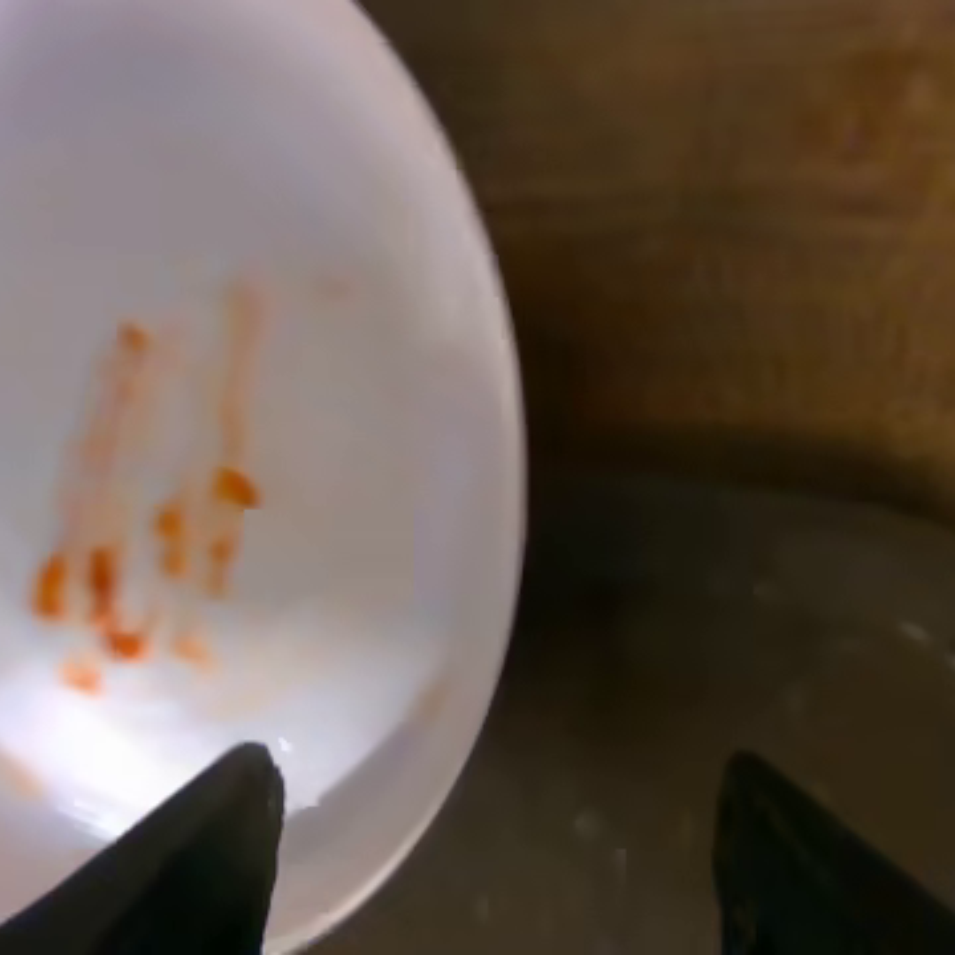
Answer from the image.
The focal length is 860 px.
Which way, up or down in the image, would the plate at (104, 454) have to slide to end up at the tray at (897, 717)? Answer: Down
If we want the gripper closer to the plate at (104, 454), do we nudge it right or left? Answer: Left
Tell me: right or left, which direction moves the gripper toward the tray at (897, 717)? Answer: Right
